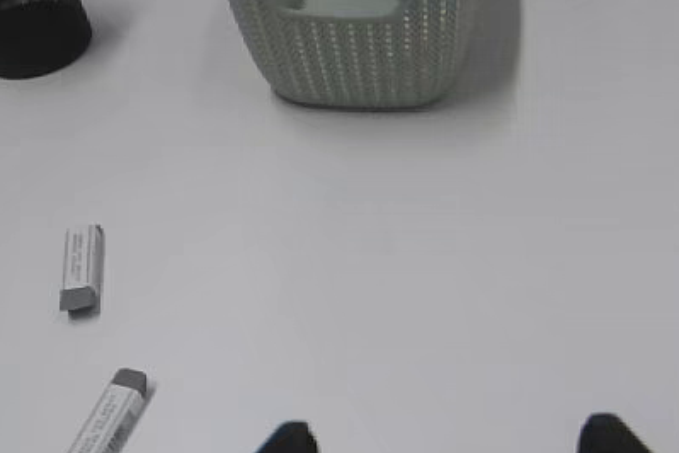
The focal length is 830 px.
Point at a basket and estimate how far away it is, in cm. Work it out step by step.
Location: (356, 48)
Edges: (235, 19), (472, 19)
Size in pixels = 472 − 235 = 237 px
Actual size ≈ 13.8 cm
Distance from the camera = focal length × actual size / size in pixels = 830 × 13.8 / 237 = 48.3 cm
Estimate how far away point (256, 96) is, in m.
0.543
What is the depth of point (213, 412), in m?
0.399
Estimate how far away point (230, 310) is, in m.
0.437
